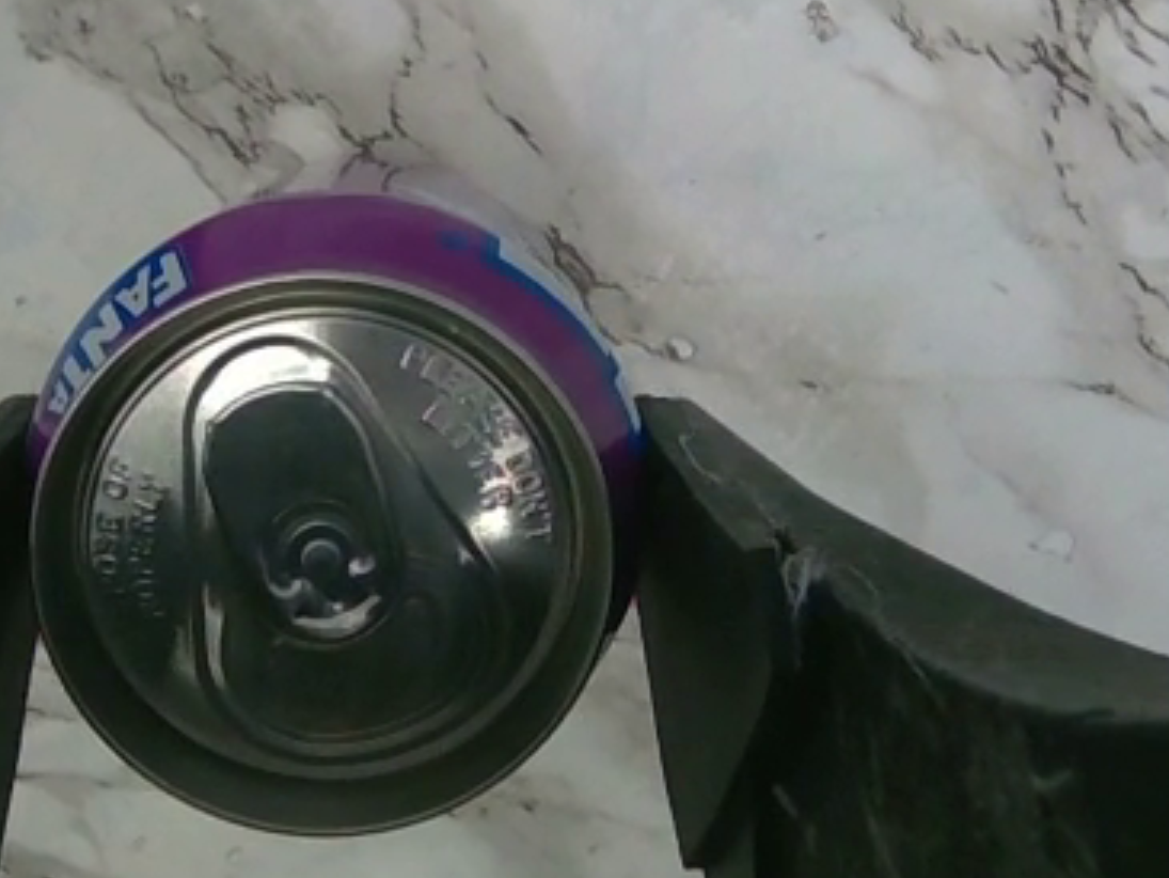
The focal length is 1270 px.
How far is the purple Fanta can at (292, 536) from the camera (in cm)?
12.2
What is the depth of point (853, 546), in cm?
9.6
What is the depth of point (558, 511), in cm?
11.8
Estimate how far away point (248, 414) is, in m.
0.12
